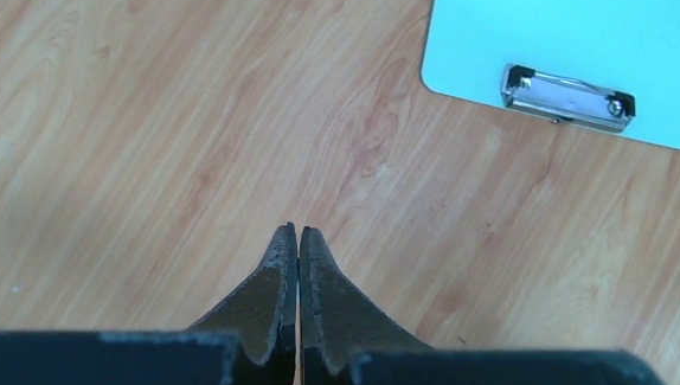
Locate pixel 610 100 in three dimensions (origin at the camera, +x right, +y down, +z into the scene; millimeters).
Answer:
(189, -65, 368)

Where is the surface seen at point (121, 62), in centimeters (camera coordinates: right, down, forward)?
(-13.1, -7.8, 29.5)

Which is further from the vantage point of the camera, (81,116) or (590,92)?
(590,92)

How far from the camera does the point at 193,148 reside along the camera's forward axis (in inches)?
12.10

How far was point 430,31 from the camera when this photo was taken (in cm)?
33.9

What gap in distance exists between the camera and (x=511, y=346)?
36.4cm

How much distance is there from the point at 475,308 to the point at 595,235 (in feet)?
0.34

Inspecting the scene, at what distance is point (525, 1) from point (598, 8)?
58 mm

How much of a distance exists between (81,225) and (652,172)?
39.3 cm

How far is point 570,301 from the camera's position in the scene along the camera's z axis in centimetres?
37.4

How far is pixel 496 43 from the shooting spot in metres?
0.35

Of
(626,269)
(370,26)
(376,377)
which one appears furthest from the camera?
(626,269)

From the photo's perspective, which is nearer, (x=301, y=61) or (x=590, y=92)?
(x=301, y=61)

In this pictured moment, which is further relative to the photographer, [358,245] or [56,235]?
[358,245]

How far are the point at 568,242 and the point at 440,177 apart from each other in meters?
0.11

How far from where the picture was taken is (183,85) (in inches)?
11.99

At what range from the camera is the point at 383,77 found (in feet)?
1.10

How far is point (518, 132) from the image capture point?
0.36 metres

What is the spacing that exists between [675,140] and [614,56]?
7.8 centimetres

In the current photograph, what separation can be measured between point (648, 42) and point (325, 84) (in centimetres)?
24.2

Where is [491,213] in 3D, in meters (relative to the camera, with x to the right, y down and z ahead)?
(0.102, 0.014, 0.357)

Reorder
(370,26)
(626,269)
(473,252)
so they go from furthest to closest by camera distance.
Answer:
1. (626,269)
2. (473,252)
3. (370,26)

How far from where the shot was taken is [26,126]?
0.28 meters
